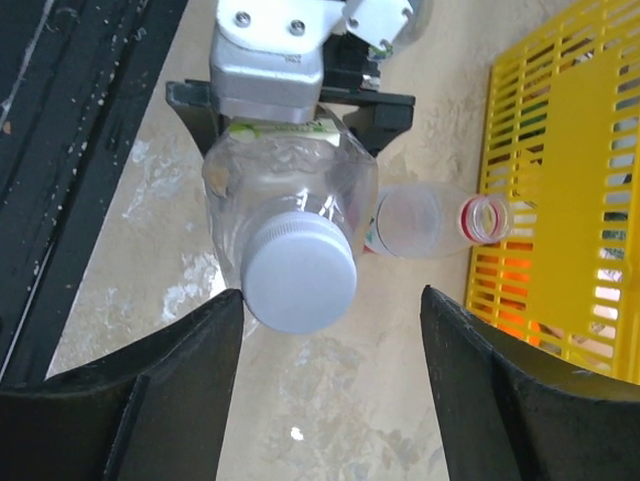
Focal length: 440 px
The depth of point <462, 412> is 10.0 cm.
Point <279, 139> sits 19.1 cm from the camera.
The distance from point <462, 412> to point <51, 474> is 8.1 cm.
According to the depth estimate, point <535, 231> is 43.6 cm from the camera.
